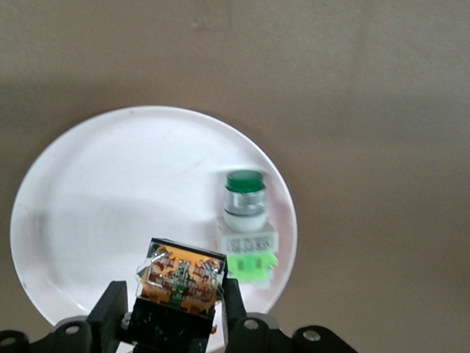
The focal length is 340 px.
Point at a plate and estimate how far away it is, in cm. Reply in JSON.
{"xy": [106, 202], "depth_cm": 22.4}
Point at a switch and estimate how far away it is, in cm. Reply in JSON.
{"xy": [179, 275], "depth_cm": 14.4}
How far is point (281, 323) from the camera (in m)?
0.266
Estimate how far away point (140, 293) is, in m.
0.142
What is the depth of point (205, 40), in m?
0.203
